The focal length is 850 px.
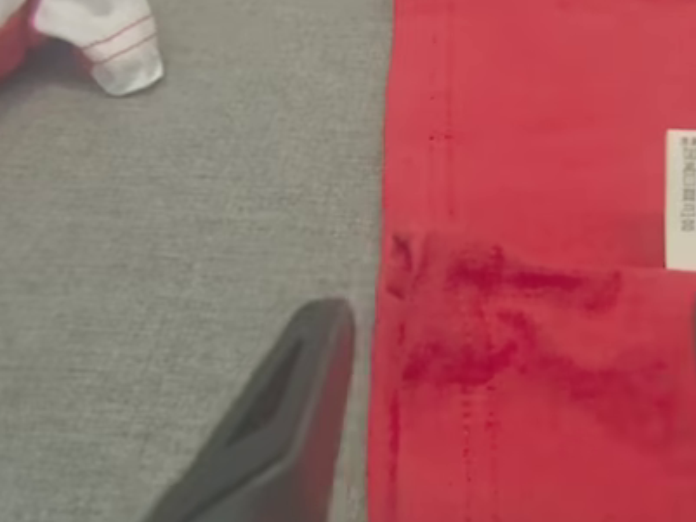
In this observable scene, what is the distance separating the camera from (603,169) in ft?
0.657

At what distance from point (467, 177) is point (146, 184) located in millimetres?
77

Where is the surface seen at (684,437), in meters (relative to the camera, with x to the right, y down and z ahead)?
(0.058, 0.031, 0.141)

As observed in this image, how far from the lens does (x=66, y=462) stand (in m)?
0.168

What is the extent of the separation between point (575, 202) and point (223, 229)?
81 mm

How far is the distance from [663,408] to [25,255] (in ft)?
0.467

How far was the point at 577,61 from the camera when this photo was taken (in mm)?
235

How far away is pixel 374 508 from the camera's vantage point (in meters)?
0.148

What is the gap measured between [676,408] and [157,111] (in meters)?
0.159

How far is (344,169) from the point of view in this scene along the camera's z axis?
215mm

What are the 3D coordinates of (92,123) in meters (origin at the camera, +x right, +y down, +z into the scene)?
(-0.065, -0.036, 0.241)

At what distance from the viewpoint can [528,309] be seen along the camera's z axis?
16.0 centimetres

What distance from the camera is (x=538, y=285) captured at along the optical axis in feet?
0.536

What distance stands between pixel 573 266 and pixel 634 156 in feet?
0.145

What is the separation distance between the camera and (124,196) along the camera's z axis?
0.710 ft

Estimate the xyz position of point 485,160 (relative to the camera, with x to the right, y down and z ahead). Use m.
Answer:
(0.033, -0.025, 0.207)

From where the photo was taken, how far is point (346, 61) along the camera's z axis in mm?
253

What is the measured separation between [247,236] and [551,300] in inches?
2.92
